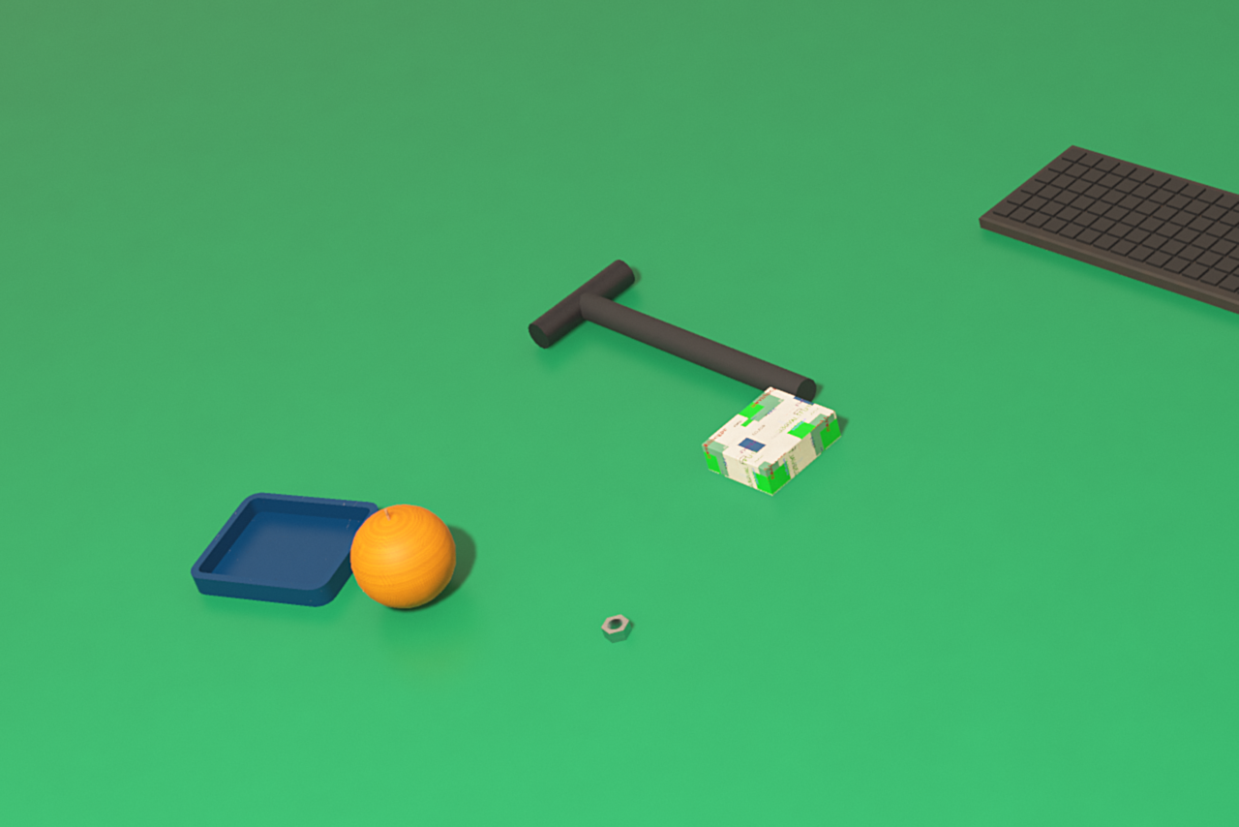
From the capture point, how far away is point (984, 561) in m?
2.056

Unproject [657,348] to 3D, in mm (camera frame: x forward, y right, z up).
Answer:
(2378, 33, 57)

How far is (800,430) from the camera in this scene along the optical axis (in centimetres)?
219.9

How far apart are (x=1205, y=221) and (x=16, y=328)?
117.0 centimetres

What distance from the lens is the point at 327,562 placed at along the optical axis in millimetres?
2258

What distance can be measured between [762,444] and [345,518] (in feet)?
1.210

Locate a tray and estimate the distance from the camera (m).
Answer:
(283,550), 2.287 m

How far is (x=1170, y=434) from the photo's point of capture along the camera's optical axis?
2.121 metres

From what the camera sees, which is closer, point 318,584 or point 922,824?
point 922,824

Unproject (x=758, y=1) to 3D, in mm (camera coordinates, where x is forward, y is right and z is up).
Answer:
(2865, 147, 434)

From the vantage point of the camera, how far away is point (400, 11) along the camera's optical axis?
306.0 centimetres

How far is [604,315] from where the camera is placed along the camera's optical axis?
2419mm

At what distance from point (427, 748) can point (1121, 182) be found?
818 millimetres

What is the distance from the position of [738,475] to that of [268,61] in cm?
106.6

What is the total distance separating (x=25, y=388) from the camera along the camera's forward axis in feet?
8.555

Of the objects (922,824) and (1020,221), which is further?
(1020,221)

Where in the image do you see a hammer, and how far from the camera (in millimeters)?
(659, 334), 2369 millimeters

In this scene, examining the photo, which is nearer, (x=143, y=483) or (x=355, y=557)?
(x=355, y=557)

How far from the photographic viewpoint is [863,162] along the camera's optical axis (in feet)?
8.385
